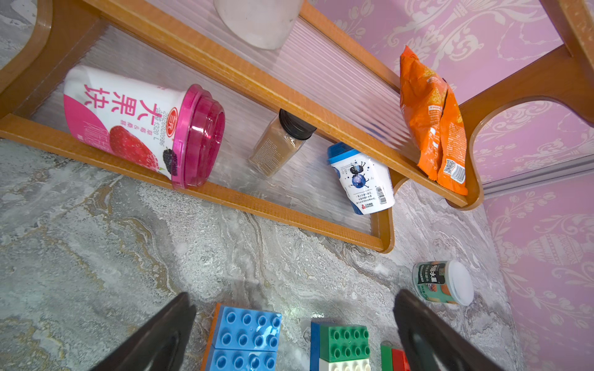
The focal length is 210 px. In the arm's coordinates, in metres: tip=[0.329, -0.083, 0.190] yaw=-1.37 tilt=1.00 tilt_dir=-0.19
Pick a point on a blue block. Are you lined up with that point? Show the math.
Blue block: at (246, 330)
Going straight down, the gripper lands at: (213, 289)
Error right in the image ~ 0.028 m
Error up in the image ~ -0.033 m
Image right, in the arm's axes = (cos(yaw), sin(yaw)) = (cos(-1.37), sin(-1.37)) = (0.199, -0.980)
Image up, in the arm's axes = (-sin(yaw), cos(yaw)) = (0.980, 0.199)
Move = error right * image right + error up * image up = 0.028 * (0.199, -0.980) + (-0.033) * (0.980, 0.199) = (-0.027, -0.034) m
New position = tip + move = (0.329, -0.083) + (-0.027, -0.034) = (0.302, -0.117) m
Distance to move = sqrt((-0.027)**2 + (-0.034)**2) = 0.043 m
Lined up (within 0.02 m)? 0.043 >= 0.02, so no
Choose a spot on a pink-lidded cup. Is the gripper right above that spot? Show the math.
Pink-lidded cup: at (159, 126)
Going straight down, the gripper lands at: (213, 289)
Error right in the image ~ -0.080 m
Error up in the image ~ 0.118 m
Image right, in the arm's axes = (cos(yaw), sin(yaw)) = (cos(-1.37), sin(-1.37)) = (0.199, -0.980)
Image up, in the arm's axes = (-sin(yaw), cos(yaw)) = (0.980, 0.199)
Move = error right * image right + error up * image up = -0.080 * (0.199, -0.980) + 0.118 * (0.980, 0.199) = (0.100, 0.102) m
New position = tip + move = (0.329, -0.083) + (0.100, 0.102) = (0.429, 0.019) m
Distance to move = sqrt(0.100**2 + 0.102**2) = 0.143 m
Lined up (within 0.02 m)? 0.143 >= 0.02, so no
